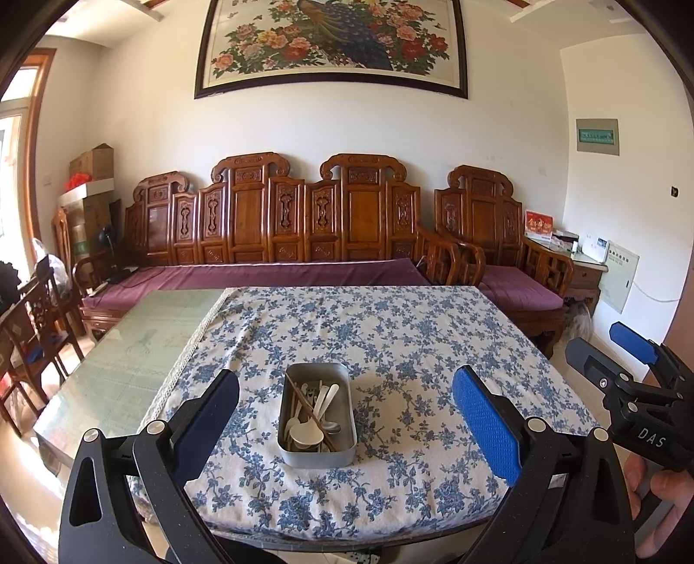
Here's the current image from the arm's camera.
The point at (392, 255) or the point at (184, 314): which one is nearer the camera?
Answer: The point at (184, 314).
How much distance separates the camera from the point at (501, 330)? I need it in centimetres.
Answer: I'd estimate 73 centimetres.
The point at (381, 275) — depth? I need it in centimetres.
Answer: Its depth is about 138 centimetres.
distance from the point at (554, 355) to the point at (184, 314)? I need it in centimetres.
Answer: It's about 196 centimetres.
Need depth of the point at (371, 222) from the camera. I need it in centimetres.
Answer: 156 centimetres from the camera.
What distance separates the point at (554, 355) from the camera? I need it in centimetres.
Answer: 129 centimetres.
